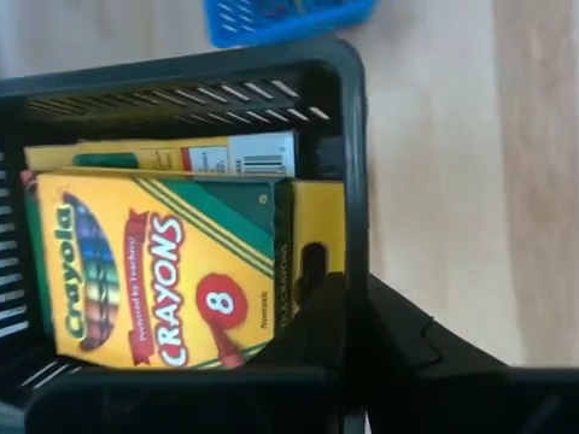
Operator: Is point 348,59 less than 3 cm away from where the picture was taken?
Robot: no
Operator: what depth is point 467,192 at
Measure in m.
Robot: 0.263 m
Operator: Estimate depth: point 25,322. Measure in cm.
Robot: 17.4 cm
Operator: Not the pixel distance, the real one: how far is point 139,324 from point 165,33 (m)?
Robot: 0.279 m
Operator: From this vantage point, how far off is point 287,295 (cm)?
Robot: 11.7 cm
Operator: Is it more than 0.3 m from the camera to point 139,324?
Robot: no
